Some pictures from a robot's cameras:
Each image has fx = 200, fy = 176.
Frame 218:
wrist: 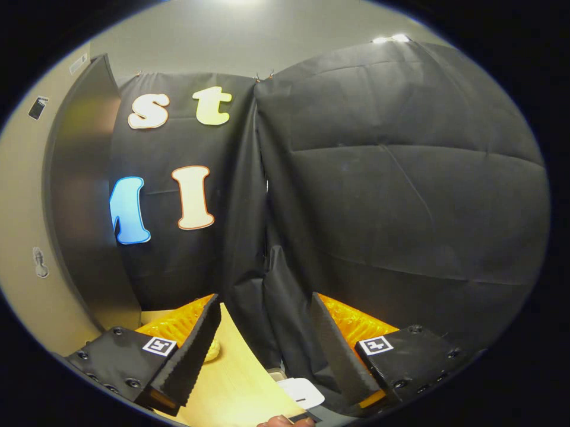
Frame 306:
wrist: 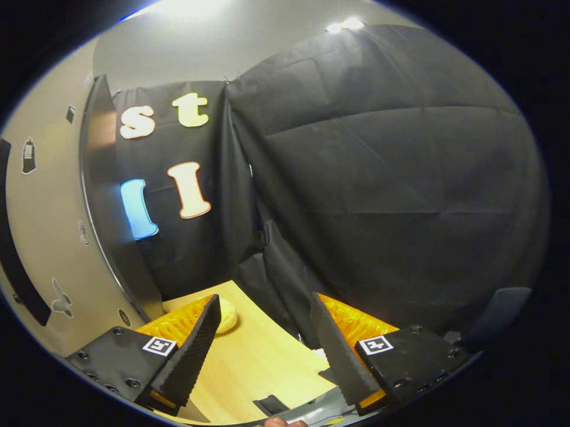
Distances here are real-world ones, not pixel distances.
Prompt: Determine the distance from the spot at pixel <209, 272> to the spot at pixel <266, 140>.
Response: approximately 29.5 inches

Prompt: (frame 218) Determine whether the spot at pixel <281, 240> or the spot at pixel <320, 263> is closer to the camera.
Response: the spot at pixel <320, 263>

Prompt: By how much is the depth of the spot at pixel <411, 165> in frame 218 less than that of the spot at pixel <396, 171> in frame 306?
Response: 3.5 inches

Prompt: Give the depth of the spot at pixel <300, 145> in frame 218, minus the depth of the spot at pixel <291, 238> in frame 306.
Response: -8.1 inches

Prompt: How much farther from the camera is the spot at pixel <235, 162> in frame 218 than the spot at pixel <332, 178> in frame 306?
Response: 7.1 inches

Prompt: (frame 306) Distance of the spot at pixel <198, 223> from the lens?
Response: approximately 32.3 inches

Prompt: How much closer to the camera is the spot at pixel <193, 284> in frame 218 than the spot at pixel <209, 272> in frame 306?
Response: 5.4 inches

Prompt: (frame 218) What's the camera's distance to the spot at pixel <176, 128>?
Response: approximately 24.4 inches

